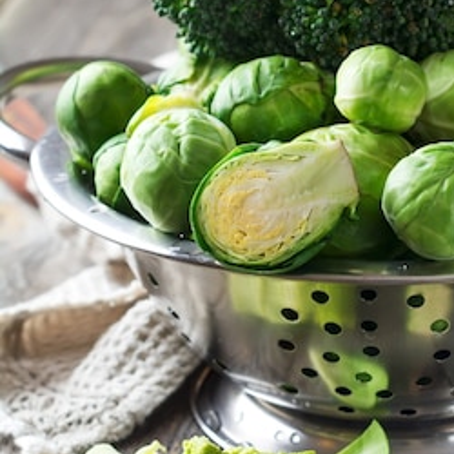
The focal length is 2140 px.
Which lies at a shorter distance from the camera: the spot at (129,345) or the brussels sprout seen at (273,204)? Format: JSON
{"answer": "brussels sprout seen at (273,204)"}
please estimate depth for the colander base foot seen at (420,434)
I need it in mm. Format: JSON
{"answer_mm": 654}
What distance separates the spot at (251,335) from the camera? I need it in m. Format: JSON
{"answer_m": 0.64}
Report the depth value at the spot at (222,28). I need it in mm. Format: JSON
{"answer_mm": 686}
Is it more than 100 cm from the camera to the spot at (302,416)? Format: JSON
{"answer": false}
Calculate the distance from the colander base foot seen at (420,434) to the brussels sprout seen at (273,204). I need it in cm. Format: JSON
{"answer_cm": 11}
